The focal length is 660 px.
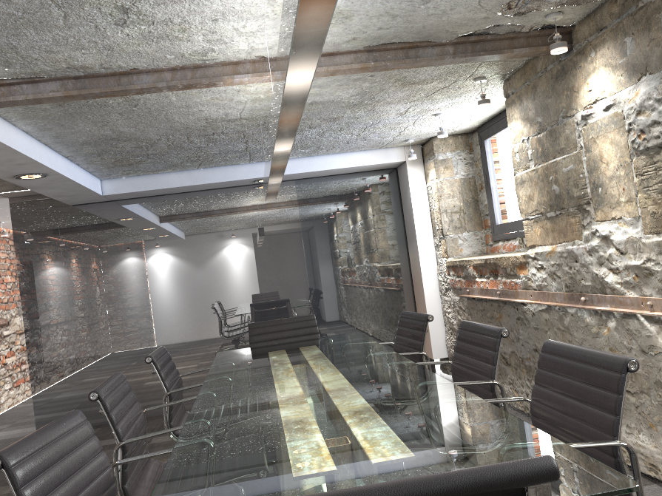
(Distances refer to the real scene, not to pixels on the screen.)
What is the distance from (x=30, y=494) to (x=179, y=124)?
9.48 ft

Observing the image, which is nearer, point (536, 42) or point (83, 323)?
point (536, 42)

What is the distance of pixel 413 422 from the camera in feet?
5.84

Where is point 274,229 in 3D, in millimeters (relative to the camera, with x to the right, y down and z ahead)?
(-532, -175, 6209)

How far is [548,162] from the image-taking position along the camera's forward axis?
11.7ft

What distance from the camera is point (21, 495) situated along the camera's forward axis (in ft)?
4.88

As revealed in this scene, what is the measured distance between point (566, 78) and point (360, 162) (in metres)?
2.80

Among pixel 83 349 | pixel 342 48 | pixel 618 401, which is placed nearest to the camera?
pixel 618 401

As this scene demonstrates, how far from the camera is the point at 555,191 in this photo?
3.52m

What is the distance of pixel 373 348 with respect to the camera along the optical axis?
132 inches

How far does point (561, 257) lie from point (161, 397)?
3.97 meters

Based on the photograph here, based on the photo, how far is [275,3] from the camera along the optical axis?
243 cm

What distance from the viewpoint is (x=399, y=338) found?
379 cm

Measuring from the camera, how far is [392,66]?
10.2 feet

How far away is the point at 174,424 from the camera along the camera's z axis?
327 centimetres

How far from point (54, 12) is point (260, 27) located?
777 millimetres

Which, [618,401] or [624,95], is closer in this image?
[618,401]

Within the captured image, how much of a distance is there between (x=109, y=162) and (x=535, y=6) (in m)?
3.33

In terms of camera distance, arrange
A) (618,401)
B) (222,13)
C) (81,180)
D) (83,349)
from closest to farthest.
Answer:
(618,401) → (222,13) → (81,180) → (83,349)

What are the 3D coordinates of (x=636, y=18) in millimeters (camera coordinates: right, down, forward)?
(1242, -932, 2658)

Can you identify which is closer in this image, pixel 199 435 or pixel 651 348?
pixel 199 435

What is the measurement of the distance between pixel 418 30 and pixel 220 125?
5.62 ft

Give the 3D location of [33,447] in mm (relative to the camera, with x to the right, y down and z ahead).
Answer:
(-733, 492, 1622)
